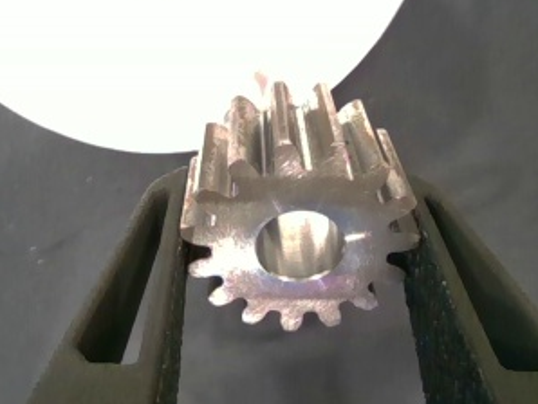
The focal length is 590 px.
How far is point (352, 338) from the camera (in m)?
0.224
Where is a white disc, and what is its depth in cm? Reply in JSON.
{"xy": [116, 62], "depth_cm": 15.8}
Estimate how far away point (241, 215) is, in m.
0.100
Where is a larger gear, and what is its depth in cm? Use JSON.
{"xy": [300, 197], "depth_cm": 9.8}
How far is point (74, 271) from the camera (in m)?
0.195
